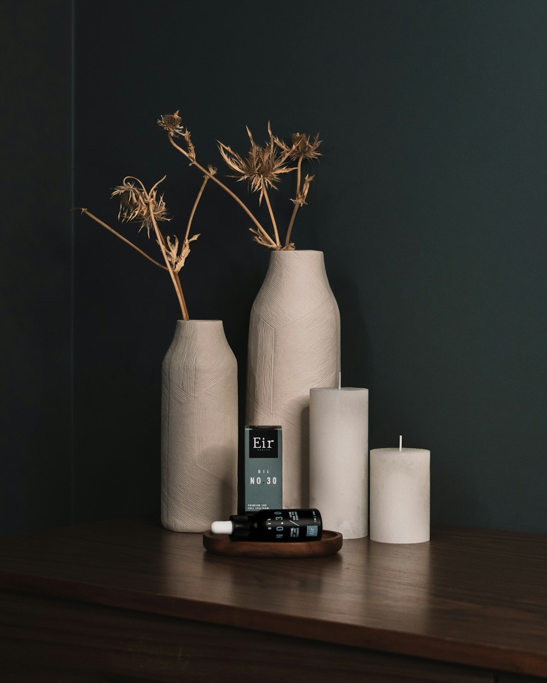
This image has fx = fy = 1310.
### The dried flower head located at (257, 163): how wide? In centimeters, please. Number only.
8

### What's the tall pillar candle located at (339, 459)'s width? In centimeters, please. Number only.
6

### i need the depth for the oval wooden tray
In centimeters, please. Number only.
120

